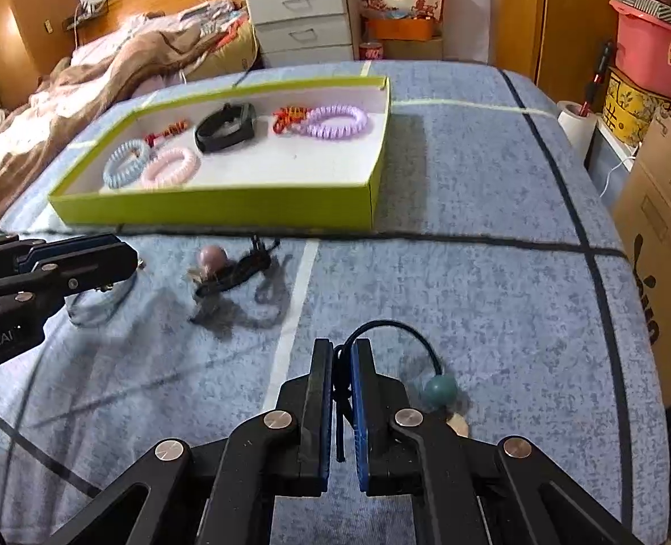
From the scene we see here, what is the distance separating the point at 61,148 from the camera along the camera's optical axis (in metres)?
0.554

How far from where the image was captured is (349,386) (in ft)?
0.364

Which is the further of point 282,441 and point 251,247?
point 251,247

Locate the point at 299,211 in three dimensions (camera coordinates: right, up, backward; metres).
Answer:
(-0.019, 0.032, -0.184)

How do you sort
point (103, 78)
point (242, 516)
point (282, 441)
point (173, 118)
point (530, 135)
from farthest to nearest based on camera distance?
1. point (103, 78)
2. point (173, 118)
3. point (530, 135)
4. point (282, 441)
5. point (242, 516)

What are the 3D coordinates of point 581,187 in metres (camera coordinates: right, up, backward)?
(0.168, 0.057, -0.191)

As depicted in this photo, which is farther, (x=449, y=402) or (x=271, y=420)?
(x=449, y=402)

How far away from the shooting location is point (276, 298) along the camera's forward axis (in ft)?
0.558

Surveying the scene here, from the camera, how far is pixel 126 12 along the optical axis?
1.362 meters

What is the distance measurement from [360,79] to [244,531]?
0.295m

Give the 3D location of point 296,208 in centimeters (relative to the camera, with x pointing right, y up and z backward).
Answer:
(-2.1, 3.4, -18.3)

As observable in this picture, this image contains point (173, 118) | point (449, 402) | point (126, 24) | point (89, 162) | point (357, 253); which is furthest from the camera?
point (126, 24)

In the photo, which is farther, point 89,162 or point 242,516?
point 89,162

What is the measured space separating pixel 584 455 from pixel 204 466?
0.136 m

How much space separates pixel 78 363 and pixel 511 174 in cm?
29.4

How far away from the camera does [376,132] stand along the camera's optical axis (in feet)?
0.825

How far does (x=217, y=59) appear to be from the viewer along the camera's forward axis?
39.59 inches

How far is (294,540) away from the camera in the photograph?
0.100m

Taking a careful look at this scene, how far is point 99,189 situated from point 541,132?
39.4cm

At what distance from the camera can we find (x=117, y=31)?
4.374ft

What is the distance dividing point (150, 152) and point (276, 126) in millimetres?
121

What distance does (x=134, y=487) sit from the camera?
0.174 feet

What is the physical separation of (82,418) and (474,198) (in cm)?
25.4
